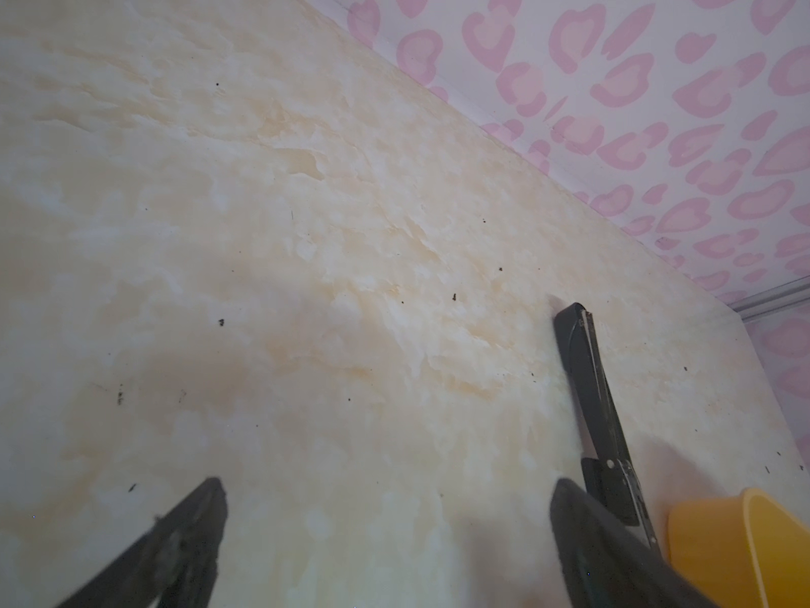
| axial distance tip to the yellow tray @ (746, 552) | 85 mm |
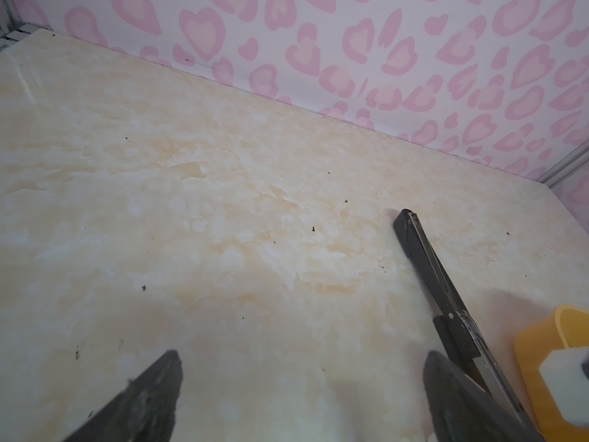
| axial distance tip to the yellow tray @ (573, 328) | 158 mm |
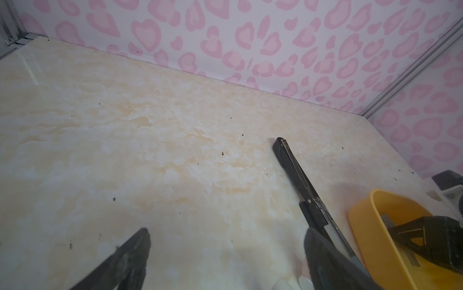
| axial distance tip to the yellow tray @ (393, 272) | 65 mm |
